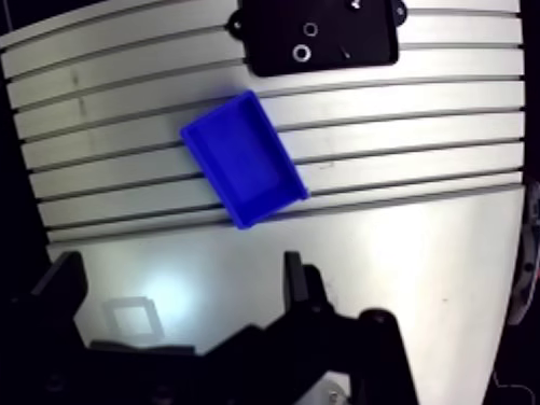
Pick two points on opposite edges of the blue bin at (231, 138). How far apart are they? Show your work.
Real span: about 16.0 cm
Edge pixels: (215, 110), (271, 212)
Apparent span = sqrt((271 - 215)^2 + (212 - 110)^2) = 116 px
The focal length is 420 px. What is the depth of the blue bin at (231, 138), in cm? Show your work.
Depth = focal length * real span / apparent span = 420 * 16.0 / 116 = 57.9 cm
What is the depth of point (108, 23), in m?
0.502
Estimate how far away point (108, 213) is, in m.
0.611
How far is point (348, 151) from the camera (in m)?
0.572
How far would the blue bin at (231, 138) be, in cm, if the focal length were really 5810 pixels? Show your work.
Depth = focal length * real span / apparent span = 5810 * 16.0 / 116 = 801.4 cm
